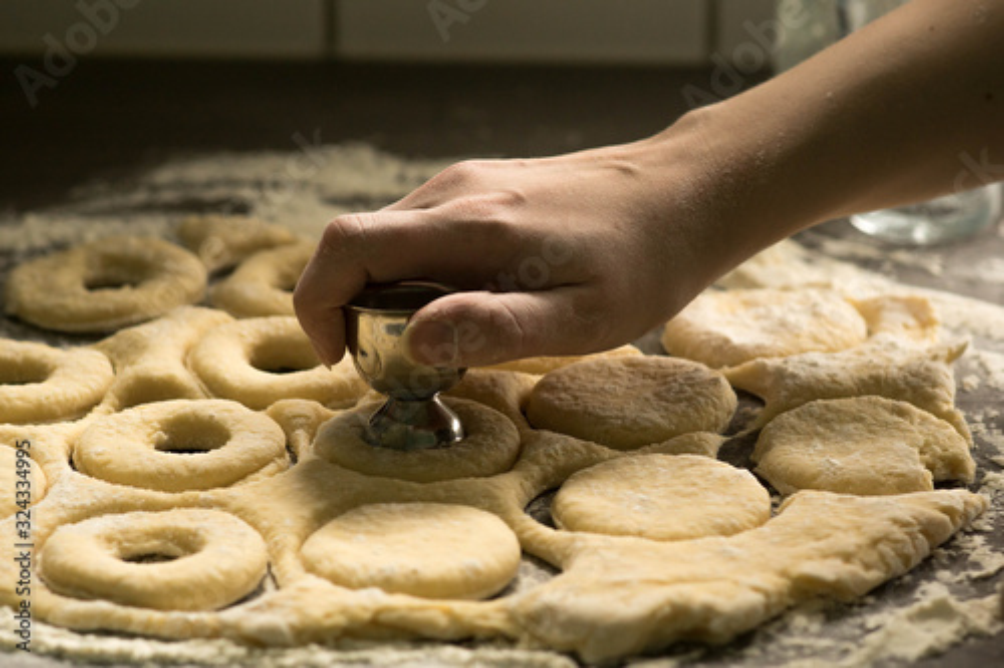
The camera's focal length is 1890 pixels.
Measure the straight-line distance from the dough ring at x=157, y=558 to the metal dough cutter at x=398, y=372.

10.5 centimeters or so.

Measure the straight-line distance from the surface at x=677, y=544 to the surface at x=336, y=259.

15.6 centimeters or so.

Measure the straight-line distance from the surface at x=966, y=374 to the surface at x=792, y=414.

11.5 centimeters or so.

the surface at x=966, y=374 further from lens than the surface at x=336, y=259

yes

Along the viewing direction, how far away is the metal dough cutter at x=398, y=372?

Around 66.7 centimeters.

